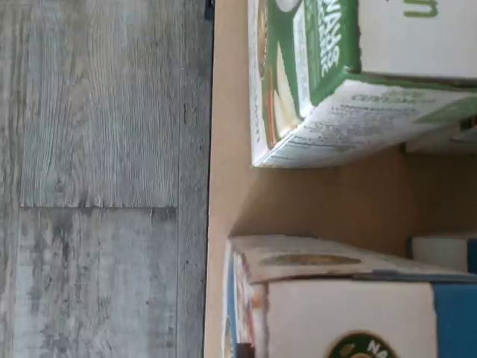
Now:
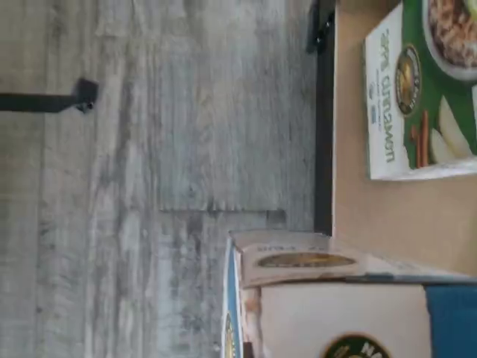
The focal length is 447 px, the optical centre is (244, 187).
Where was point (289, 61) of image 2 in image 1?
[185, 30]
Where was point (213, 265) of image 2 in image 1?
[84, 274]
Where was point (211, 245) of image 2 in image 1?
[82, 249]
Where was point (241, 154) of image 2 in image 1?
[123, 139]
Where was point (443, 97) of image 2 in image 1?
[278, 44]
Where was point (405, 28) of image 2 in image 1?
out of view
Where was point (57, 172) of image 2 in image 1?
out of view
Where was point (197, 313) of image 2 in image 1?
[63, 331]
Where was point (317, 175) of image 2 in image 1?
hidden
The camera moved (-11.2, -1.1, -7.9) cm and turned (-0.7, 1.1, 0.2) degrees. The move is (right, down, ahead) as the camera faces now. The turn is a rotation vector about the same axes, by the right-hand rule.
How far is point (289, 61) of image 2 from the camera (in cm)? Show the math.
Match in image 1: (185, 30)
Lens distortion: small
Without the rotation = (185, 30) rotated by (0.7, -1.1, -0.2) degrees = (175, 24)
Parallax in x = 175 - 289 = -114 px
Pixels from centre = 175 - 244 = -69 px
Depth = (focal length * move right - pixels from centre * move ahead) / parallax = (447 * (-11.2) - (-69) * (-7.9)) / (-114) = (-5006.4 - 545.1) / (-114) = -5551.5 / (-114) = 48.7 cm
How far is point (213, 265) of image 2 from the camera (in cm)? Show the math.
Match in image 1: (84, 274)
Lens distortion: small
Without the rotation = (84, 274) rotated by (0.7, -1.1, -0.2) degrees = (75, 270)
Parallax in x = 75 - 213 = -138 px
Pixels from centre = 75 - 244 = -169 px
Depth = (focal length * move right - pixels from centre * move ahead) / parallax = (447 * (-11.2) - (-169) * (-7.9)) / (-138) = (-5006.4 - 1335.1) / (-138) = -6341.5 / (-138) = 46.0 cm
